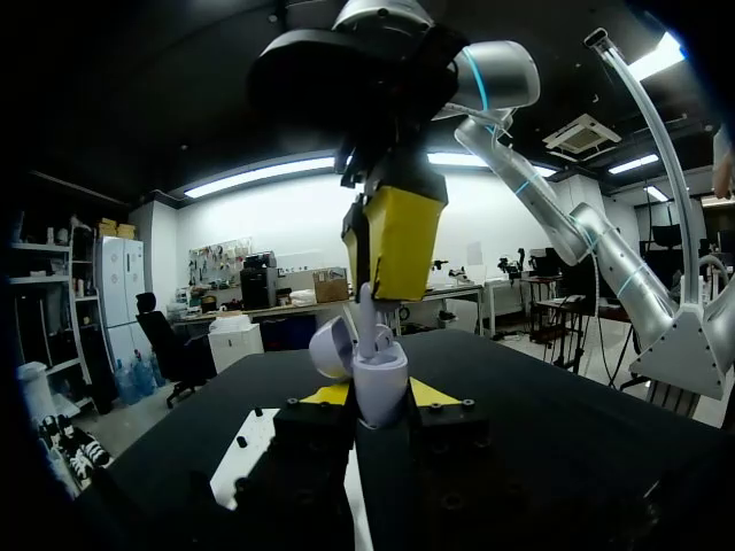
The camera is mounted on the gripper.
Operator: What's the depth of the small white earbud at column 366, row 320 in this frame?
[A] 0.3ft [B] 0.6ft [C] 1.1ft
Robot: A
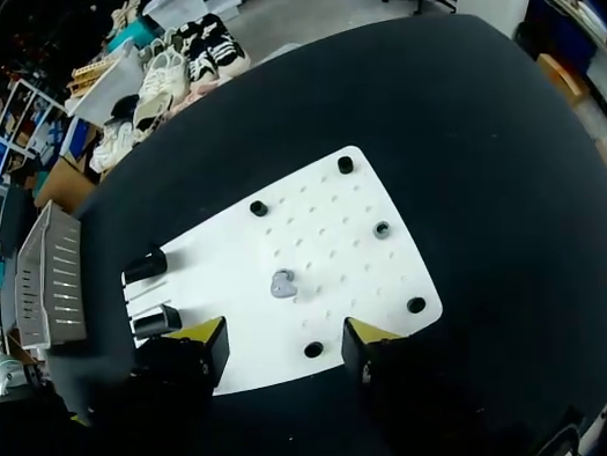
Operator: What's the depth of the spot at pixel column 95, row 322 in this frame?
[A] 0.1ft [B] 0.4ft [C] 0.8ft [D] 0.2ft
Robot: C
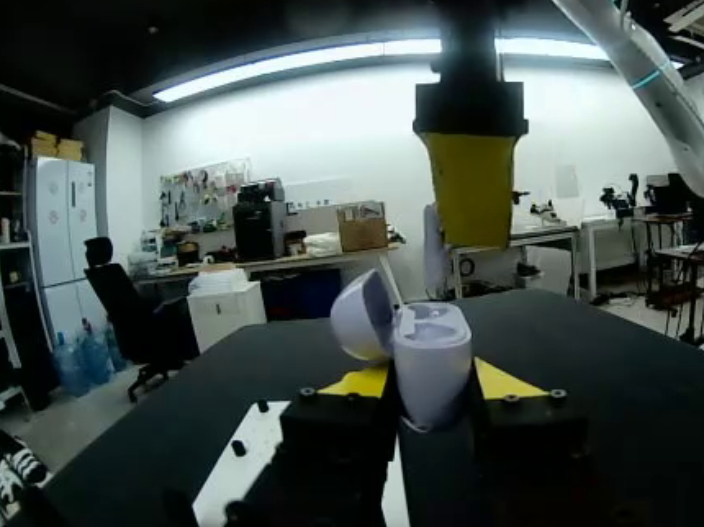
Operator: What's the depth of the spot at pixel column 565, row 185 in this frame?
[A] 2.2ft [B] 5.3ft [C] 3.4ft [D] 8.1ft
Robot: D
